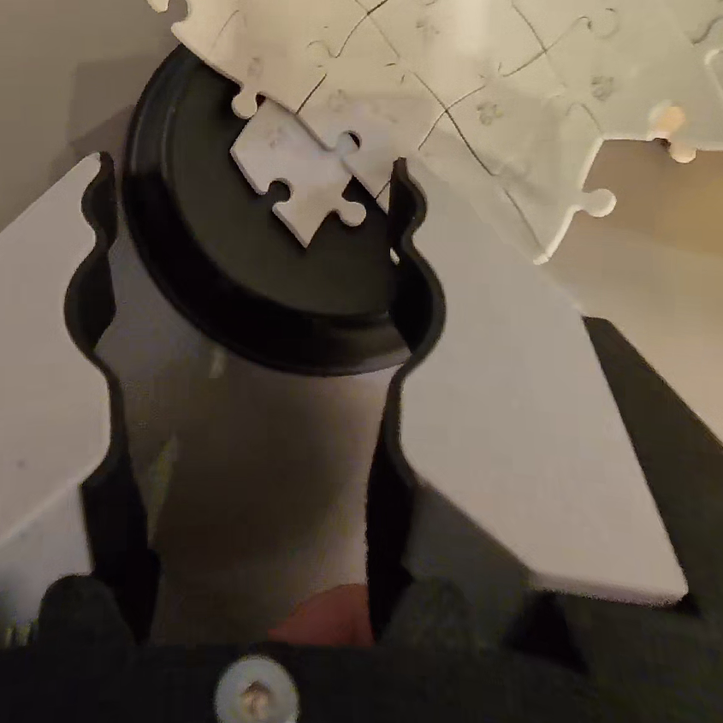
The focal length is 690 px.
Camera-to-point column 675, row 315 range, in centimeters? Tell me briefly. The range from the camera to point column 675, row 315 is 17.3 cm.
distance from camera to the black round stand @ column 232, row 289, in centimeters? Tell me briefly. The black round stand @ column 232, row 289 appears at a camera distance of 13.9 cm.
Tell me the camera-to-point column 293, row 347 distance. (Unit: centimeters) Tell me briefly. From where the picture was taken, point column 293, row 347 is about 14.6 cm away.
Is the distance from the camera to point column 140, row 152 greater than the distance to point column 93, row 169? Yes
